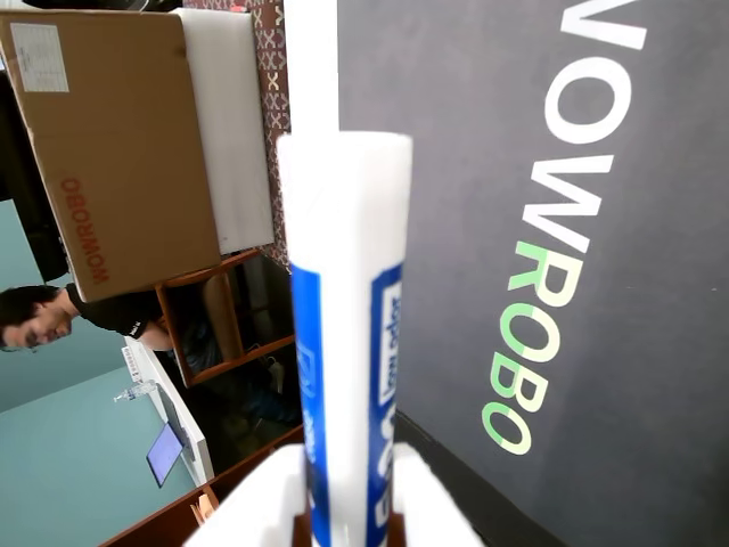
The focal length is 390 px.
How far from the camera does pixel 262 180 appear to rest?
74.1 centimetres

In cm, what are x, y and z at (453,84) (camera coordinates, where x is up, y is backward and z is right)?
(11.8, -24.2, 5.6)

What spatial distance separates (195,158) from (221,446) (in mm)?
1888

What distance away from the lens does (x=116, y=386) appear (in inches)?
99.30

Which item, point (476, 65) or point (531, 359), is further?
point (531, 359)

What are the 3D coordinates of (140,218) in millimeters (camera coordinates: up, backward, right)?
(96, -624, -348)

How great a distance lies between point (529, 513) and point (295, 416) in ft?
6.605

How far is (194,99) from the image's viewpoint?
0.616 m

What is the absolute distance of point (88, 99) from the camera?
52.9 centimetres

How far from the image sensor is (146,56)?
0.555 m

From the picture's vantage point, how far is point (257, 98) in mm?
690

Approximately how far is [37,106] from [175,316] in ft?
4.029

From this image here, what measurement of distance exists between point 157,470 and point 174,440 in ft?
0.432

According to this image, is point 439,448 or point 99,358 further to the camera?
point 99,358

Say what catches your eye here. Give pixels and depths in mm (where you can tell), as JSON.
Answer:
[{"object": "brown cardboard box", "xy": [109, 149], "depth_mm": 565}, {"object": "marker", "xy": [345, 295]}, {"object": "person", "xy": [57, 319]}]

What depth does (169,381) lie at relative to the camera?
68.18 inches

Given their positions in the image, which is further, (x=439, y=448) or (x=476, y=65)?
(x=439, y=448)

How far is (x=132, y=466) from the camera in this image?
2038mm
